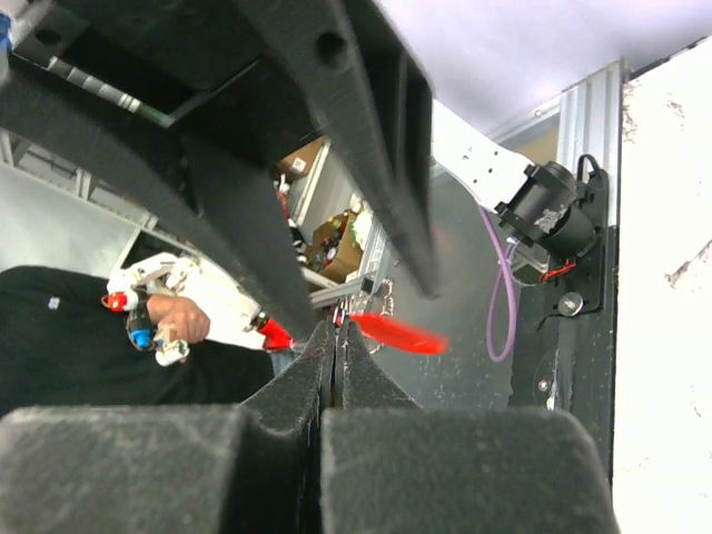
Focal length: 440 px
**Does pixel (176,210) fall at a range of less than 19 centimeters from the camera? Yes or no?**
Yes.

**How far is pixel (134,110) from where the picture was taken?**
About 13.3 centimeters.

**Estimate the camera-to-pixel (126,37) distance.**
About 11.3 centimeters.

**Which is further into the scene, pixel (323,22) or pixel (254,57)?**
Pixel (254,57).

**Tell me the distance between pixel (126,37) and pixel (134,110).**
About 2.5 centimeters.

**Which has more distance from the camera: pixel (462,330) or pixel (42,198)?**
Pixel (42,198).

